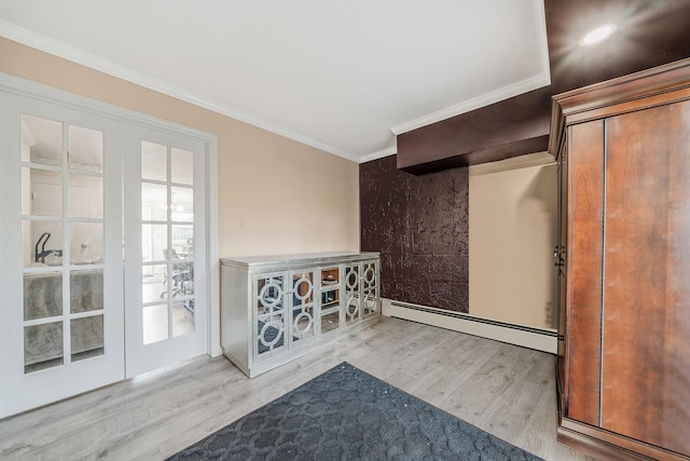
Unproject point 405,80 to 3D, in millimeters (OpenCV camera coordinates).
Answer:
(518, -1273, 2105)

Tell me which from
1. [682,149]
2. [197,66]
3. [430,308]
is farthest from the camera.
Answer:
[430,308]

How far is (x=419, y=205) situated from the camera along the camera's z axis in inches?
133

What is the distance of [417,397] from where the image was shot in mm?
1821

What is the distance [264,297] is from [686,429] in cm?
254

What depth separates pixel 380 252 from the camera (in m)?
3.81

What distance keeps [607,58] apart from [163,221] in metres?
3.18

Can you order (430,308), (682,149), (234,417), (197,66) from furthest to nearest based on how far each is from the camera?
(430,308)
(197,66)
(234,417)
(682,149)

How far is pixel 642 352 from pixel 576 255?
518 millimetres

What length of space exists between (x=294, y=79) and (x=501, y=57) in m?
1.60

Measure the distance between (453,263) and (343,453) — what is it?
2.34 metres

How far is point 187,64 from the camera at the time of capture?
1904mm

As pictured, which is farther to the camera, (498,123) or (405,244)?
(405,244)

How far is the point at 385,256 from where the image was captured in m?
3.73

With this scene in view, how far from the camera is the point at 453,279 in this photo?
10.1 feet

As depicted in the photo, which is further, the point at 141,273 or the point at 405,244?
the point at 405,244

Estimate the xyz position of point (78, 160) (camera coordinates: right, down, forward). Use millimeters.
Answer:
(-2006, -527, 1863)

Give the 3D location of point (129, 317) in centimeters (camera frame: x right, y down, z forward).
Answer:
(-176, 71, 203)

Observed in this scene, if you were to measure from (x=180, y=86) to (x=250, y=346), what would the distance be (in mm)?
2335

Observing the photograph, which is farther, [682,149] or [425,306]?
[425,306]

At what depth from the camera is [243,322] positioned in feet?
7.06

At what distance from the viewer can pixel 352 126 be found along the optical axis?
2977mm

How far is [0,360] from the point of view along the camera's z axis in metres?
1.58
